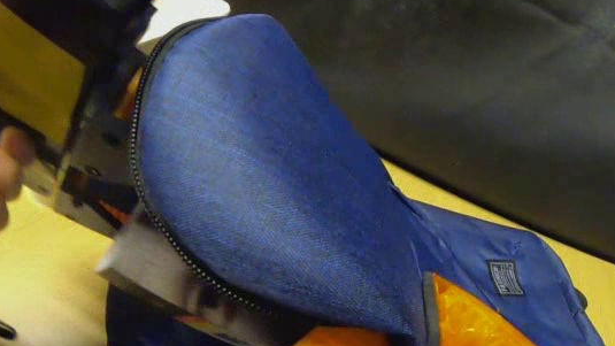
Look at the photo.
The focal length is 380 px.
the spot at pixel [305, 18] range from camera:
47.5 centimeters
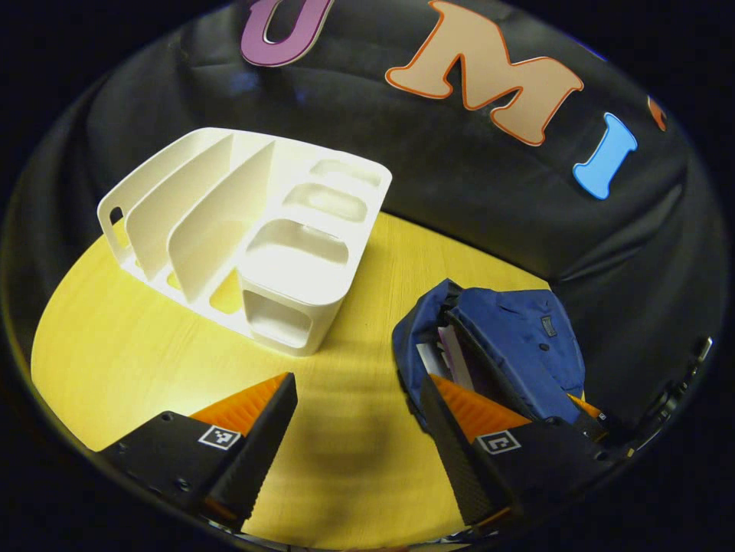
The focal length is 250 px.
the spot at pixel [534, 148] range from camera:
32.5 centimeters
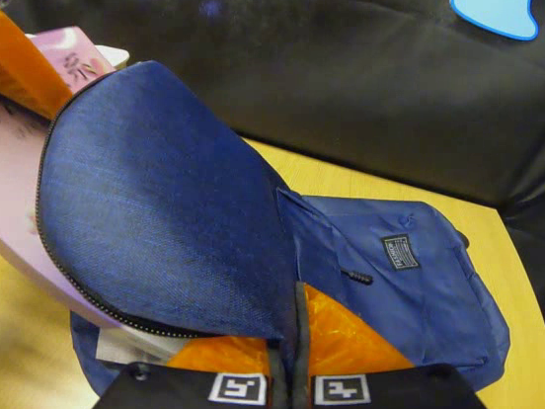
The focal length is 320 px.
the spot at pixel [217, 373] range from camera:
7.8 centimeters
